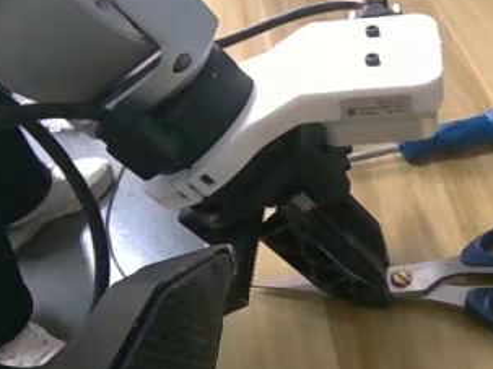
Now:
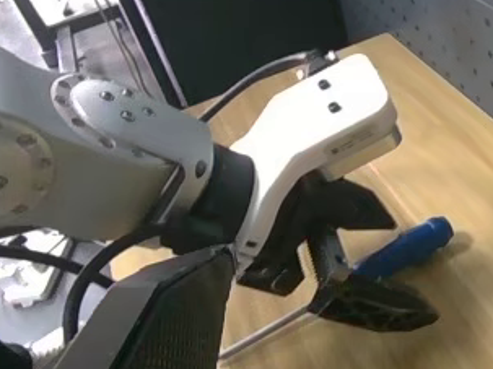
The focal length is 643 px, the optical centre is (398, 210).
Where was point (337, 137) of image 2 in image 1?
moved
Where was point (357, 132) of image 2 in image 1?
moved
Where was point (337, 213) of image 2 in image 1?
moved
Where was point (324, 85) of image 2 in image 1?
moved
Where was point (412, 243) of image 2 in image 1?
out of view
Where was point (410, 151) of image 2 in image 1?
out of view
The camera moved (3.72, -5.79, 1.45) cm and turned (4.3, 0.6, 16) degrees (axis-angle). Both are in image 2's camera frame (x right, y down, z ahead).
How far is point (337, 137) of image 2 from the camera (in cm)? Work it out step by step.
Match in image 1: it moved, so can't triangulate
Depth by eye ≈ 28.8 cm
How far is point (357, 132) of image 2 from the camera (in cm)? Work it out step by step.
Match in image 1: it moved, so can't triangulate
Depth by eye ≈ 29.1 cm
